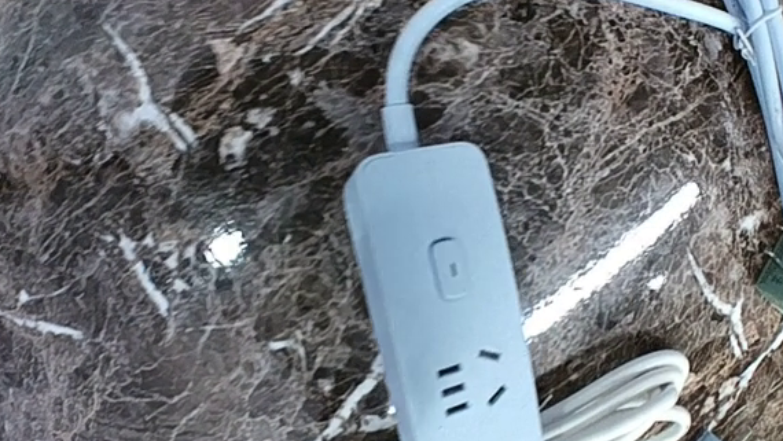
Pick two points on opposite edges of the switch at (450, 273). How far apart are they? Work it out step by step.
Actual span ≈ 1.8 cm
Opposite edges: (444, 239), (456, 298)
Span in the image = √((456 − 444)² + (298 − 239)²) = 60 px
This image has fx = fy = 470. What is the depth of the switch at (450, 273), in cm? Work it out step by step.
Depth = focal length × actual span / span in the image = 470 × 1.8 / 60 = 14.1 cm
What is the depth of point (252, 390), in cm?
19.7
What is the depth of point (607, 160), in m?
0.165
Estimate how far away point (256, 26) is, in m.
0.162
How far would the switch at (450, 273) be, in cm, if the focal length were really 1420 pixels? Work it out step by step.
Depth = focal length × actual span / span in the image = 1420 × 1.8 / 60 = 42.6 cm
